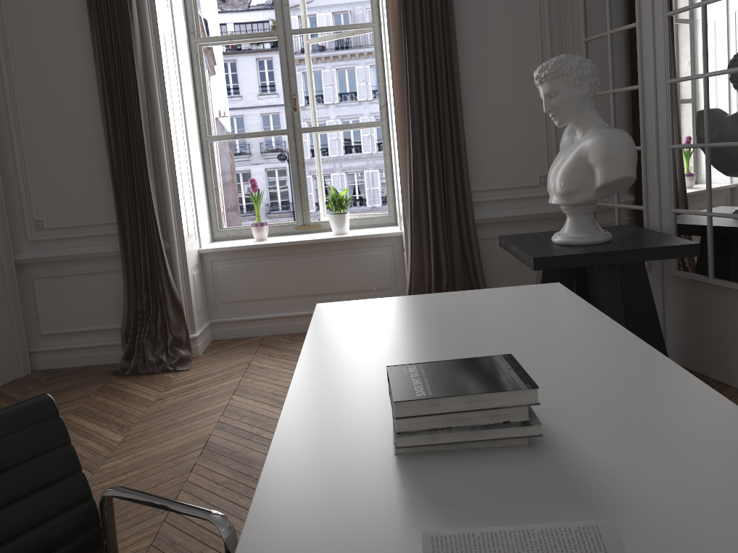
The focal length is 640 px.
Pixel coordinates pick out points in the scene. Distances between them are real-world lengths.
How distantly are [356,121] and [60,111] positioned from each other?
4016mm

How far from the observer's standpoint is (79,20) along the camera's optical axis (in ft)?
13.2

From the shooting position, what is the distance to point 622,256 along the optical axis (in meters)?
2.88

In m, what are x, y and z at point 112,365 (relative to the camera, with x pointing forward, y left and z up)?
(4.41, 1.74, -0.60)

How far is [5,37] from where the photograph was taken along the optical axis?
13.3 ft

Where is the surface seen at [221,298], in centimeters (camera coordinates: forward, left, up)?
(475, 109, -16)

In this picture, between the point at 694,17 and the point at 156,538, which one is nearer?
the point at 156,538

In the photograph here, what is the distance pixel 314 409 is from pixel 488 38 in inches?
132

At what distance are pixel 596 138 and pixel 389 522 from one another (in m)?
2.37

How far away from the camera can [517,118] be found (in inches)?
164

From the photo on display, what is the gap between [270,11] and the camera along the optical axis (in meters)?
7.33

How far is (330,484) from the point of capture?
1.10 meters

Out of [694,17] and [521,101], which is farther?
[521,101]

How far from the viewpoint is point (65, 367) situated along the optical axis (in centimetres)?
445

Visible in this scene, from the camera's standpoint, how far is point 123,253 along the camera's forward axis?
4196 mm

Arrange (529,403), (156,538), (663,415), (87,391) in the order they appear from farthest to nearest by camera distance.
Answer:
(87,391), (156,538), (663,415), (529,403)

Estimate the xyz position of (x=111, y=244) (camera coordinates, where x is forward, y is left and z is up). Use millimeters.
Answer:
(4304, 1733, 216)

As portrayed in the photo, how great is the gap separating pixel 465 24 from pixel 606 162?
170 cm

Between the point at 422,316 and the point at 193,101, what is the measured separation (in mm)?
3377

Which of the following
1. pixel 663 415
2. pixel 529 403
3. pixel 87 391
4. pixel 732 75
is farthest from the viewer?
pixel 87 391

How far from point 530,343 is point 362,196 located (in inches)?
244

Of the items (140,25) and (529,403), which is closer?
(529,403)

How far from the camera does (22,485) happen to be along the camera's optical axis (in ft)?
3.48
